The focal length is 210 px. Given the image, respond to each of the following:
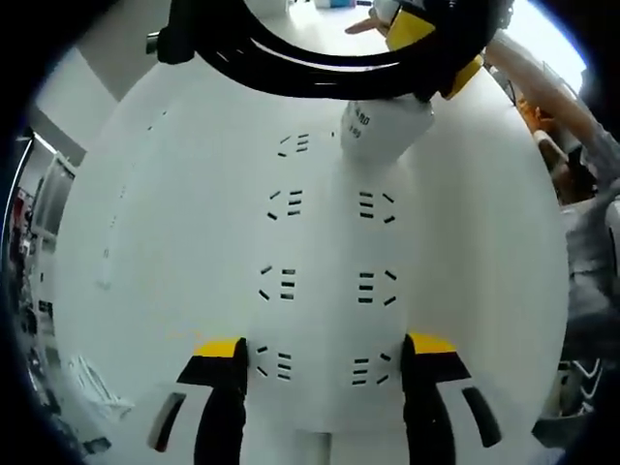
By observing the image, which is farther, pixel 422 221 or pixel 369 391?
pixel 422 221

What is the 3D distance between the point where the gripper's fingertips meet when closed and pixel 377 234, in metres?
0.07

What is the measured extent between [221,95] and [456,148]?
282mm

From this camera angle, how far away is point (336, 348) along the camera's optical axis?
10.2cm

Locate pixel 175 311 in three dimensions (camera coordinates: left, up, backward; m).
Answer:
(0.118, -0.056, -0.132)

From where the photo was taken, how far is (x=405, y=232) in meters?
0.13

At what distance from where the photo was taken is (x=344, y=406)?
0.297 feet

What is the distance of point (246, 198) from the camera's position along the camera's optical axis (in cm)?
14.3

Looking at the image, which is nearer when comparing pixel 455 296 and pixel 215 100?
pixel 455 296

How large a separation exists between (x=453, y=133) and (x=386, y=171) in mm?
108

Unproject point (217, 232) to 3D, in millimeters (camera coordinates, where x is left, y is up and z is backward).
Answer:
(77, 8, -141)

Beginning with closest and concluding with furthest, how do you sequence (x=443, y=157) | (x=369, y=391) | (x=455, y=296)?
(x=369, y=391)
(x=455, y=296)
(x=443, y=157)

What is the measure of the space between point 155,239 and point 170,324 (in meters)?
0.08

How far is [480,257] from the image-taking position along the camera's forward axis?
126 millimetres

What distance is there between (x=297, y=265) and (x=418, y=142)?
0.483 ft

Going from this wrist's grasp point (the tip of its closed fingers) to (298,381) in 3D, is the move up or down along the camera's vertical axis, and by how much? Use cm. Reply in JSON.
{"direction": "down", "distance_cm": 2.8}

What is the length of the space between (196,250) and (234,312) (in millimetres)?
61

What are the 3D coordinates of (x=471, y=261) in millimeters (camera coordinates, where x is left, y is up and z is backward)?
(-117, -14, -126)

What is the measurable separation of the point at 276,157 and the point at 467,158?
0.583 ft

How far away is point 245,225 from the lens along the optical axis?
0.14 metres

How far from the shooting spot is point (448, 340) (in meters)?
0.11

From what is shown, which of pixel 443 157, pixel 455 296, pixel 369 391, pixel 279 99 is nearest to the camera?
pixel 369 391

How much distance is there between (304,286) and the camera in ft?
0.39

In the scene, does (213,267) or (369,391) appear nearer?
(369,391)

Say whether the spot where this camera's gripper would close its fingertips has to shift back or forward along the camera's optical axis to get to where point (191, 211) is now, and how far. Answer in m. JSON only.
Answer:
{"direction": "forward", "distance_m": 0.026}

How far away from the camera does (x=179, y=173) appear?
0.16 m

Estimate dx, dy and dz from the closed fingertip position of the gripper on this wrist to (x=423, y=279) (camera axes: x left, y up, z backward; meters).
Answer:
(-0.073, 0.026, 0.000)
